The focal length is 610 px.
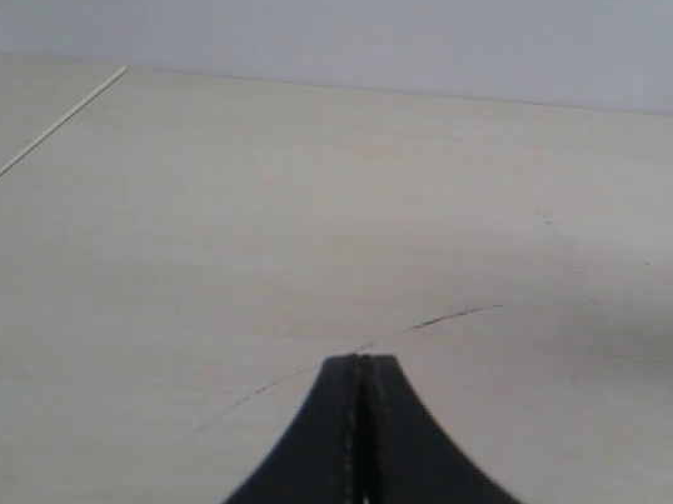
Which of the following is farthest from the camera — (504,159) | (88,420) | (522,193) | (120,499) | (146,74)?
(146,74)

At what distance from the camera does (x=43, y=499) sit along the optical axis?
11.28 inches

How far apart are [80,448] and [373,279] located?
19.9cm

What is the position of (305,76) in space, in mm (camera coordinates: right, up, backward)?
(-34, 196, -684)

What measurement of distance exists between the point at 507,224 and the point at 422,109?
220mm

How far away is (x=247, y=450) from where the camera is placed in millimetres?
307

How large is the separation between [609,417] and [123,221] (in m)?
0.350

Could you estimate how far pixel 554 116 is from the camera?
0.634m

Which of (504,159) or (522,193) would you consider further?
(504,159)

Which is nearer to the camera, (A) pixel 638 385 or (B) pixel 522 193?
(A) pixel 638 385

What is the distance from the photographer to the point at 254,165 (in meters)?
0.538

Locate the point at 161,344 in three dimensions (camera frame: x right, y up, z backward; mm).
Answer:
(-101, -54, -364)

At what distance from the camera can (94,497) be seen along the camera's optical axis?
0.288 metres

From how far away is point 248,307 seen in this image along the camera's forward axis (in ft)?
1.283

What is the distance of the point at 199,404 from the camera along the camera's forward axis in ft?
1.079

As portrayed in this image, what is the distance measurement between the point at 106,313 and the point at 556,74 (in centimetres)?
50.2

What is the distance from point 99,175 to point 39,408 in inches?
9.62

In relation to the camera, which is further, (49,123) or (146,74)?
(146,74)

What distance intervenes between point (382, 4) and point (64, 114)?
0.335m

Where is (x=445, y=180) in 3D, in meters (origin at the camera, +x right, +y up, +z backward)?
(0.094, 0.061, -0.524)

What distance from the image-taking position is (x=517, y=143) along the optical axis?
584mm

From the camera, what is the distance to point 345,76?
67.7 centimetres

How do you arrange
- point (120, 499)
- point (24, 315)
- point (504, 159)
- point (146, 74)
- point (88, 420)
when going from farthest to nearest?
point (146, 74) > point (504, 159) > point (24, 315) > point (88, 420) > point (120, 499)
